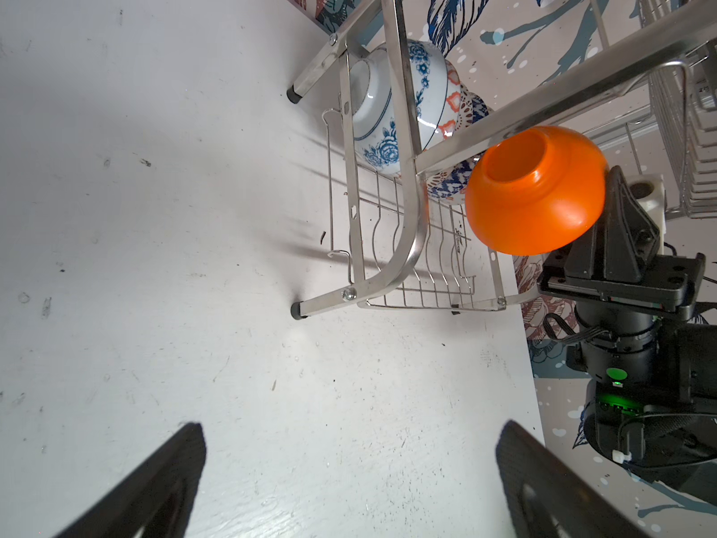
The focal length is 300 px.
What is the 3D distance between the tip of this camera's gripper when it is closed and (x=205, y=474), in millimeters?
179

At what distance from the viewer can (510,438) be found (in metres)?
0.09

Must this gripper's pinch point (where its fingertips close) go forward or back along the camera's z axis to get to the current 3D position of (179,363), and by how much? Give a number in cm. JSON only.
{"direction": "forward", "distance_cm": 11.7}

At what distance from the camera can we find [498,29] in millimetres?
488

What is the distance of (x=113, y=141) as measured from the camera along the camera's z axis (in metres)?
0.21

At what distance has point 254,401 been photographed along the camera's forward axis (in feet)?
0.81

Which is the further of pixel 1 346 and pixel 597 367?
pixel 597 367

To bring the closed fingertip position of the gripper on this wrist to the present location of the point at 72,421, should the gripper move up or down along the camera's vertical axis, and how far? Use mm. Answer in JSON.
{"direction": "down", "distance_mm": 32}

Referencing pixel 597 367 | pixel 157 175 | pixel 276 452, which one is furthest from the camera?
pixel 597 367

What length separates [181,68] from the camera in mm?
252

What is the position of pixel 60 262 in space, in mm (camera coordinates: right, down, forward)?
(-180, -3, 177)

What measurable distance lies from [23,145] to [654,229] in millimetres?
456

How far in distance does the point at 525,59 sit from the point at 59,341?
2.348ft

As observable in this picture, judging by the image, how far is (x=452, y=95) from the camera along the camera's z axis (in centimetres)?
26.7

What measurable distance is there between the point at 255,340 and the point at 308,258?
0.310 feet

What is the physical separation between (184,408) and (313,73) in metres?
0.30

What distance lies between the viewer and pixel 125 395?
0.19 metres

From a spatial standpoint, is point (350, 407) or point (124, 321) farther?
point (350, 407)

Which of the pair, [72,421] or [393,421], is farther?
[393,421]

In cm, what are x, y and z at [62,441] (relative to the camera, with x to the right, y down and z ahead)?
(-16.5, 9.0, 16.5)

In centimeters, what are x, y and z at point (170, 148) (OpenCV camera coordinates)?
(-14.9, -9.0, 23.4)

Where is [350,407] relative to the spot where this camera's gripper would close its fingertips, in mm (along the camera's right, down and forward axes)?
(-5, 84, 220)

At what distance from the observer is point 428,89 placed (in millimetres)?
247

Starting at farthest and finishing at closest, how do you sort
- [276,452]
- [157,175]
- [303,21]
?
[303,21] → [276,452] → [157,175]

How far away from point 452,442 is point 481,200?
0.34 metres

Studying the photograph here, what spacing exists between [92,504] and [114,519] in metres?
0.17

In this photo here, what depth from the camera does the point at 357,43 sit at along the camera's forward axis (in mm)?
271
